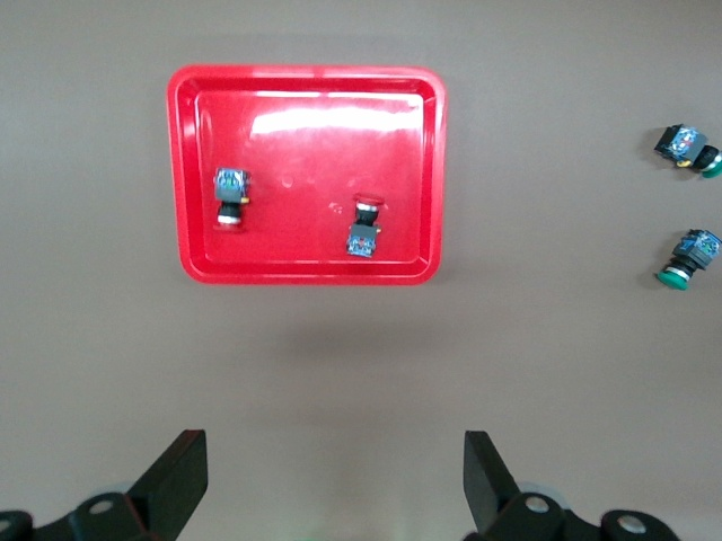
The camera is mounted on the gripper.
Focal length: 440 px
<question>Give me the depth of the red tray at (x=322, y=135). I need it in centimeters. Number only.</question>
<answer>55.2</answer>
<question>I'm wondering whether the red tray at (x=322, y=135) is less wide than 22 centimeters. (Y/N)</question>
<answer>N</answer>
